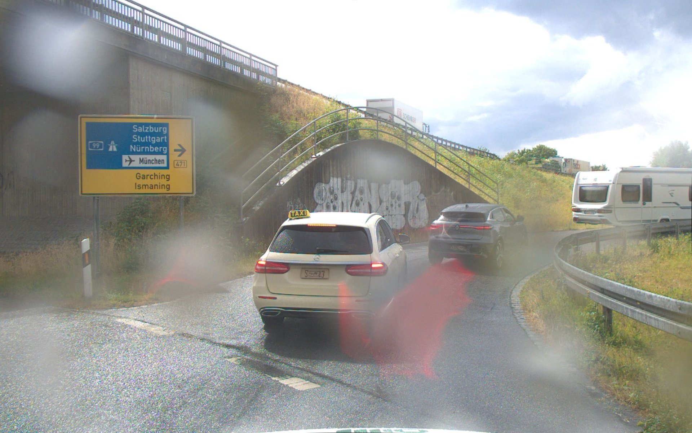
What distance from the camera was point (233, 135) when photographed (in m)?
22.7

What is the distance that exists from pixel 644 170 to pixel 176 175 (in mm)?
18910

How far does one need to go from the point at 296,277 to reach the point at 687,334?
152 inches

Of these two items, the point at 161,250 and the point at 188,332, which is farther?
the point at 161,250

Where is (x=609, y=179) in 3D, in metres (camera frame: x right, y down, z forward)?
(10.35, -1.27, 23.35)

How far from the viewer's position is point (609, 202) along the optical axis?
23122 millimetres

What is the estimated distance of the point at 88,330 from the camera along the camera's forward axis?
10.3 metres

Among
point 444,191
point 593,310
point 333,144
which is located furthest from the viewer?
point 444,191

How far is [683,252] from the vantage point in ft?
56.1

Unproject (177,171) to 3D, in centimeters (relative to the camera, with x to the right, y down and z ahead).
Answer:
(-411, -92, 1372)

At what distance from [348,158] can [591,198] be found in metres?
10.6

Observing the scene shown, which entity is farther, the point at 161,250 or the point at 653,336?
the point at 161,250

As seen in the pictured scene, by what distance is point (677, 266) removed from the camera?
47.2ft

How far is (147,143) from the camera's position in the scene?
1360 centimetres

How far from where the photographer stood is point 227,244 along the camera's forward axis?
16.7m

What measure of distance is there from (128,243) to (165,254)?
3.63 feet

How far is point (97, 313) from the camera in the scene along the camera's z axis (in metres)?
9.09

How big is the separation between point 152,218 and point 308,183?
512 cm

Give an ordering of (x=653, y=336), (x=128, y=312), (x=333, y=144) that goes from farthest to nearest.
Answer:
(x=333, y=144)
(x=128, y=312)
(x=653, y=336)

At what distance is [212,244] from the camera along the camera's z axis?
16596 millimetres

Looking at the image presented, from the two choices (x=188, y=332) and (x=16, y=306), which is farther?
(x=16, y=306)

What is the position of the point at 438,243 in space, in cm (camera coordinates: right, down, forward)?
(210, 70, 1415)

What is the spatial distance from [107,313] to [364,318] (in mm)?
4678
